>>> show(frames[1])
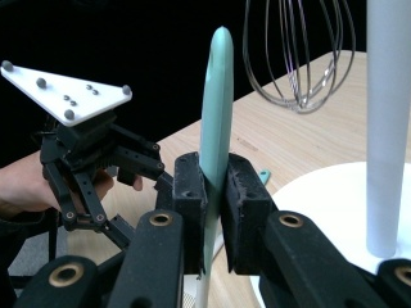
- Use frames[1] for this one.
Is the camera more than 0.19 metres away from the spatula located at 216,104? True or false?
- false
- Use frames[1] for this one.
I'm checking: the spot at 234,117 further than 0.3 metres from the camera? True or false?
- true
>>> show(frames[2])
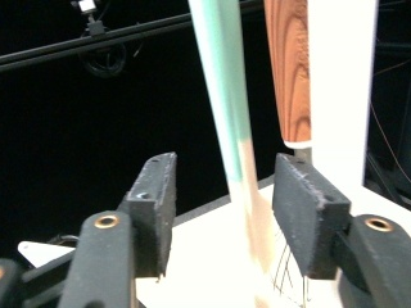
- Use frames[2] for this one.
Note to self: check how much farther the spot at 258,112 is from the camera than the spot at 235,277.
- about 0.798 metres
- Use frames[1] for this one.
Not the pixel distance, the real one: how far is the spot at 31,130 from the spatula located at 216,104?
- about 1.049 metres
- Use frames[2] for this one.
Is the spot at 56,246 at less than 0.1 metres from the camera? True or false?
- false
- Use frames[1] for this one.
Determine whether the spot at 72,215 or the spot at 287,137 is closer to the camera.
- the spot at 72,215
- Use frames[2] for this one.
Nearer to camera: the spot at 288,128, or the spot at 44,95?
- the spot at 288,128
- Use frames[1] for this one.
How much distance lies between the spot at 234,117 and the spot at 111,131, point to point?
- about 0.273 metres
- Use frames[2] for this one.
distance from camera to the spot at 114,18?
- about 0.887 metres
